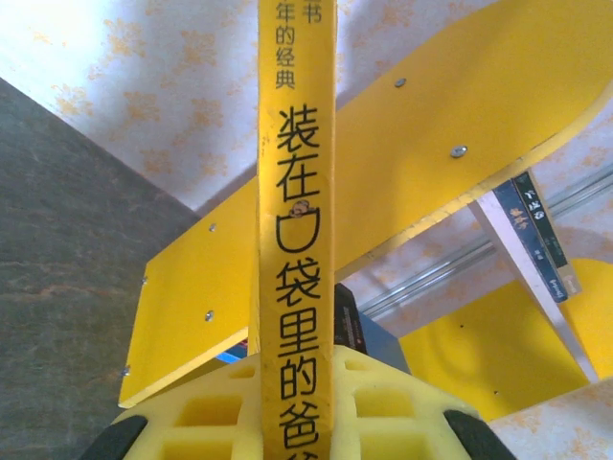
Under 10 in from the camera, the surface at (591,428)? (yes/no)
no

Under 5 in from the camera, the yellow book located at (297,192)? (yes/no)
yes

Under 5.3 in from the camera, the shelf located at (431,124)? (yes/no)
no

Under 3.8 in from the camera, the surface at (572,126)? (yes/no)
no

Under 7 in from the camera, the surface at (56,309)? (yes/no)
no

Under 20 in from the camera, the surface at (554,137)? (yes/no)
yes

